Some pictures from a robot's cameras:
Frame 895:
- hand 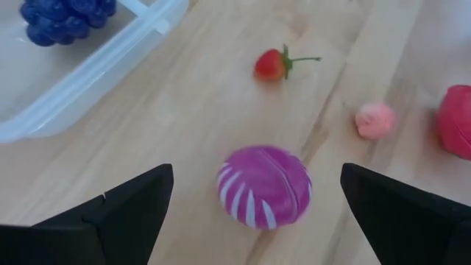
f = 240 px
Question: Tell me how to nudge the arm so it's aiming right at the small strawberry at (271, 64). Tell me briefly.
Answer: Just 1.6 centimeters right and 4.3 centimeters up.

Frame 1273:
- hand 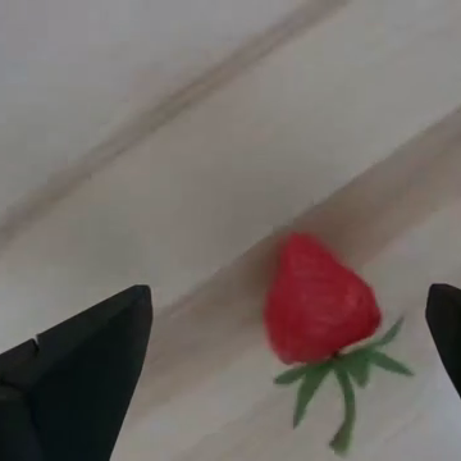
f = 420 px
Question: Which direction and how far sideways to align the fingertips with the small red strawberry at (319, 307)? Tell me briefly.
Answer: Roughly 0.5 centimeters right.

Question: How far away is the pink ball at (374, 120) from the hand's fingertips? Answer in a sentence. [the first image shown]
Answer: The pink ball at (374, 120) is 12.2 centimeters away.

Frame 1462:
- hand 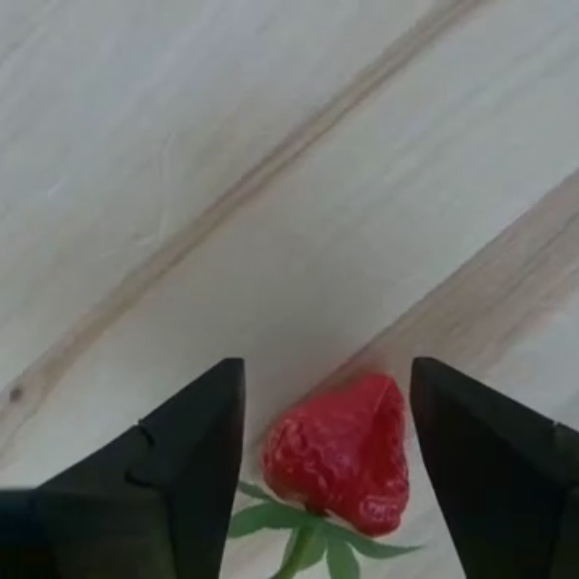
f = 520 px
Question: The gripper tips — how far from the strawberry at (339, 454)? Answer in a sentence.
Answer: Distance is 1.4 centimeters.

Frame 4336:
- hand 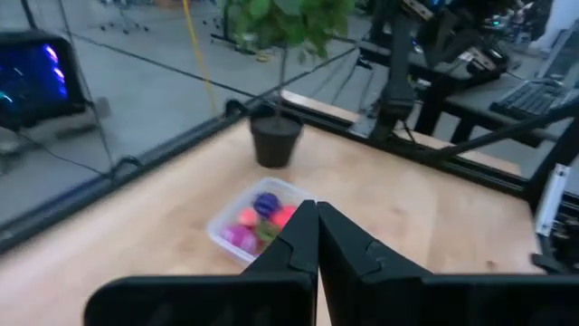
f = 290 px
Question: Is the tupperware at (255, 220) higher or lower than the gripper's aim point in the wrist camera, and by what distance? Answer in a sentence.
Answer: Move 18.4 centimeters down.

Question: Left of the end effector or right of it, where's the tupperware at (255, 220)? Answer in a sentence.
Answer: It's left for the tupperware at (255, 220).

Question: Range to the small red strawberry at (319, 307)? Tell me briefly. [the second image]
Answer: 10.1 centimeters from the camera.

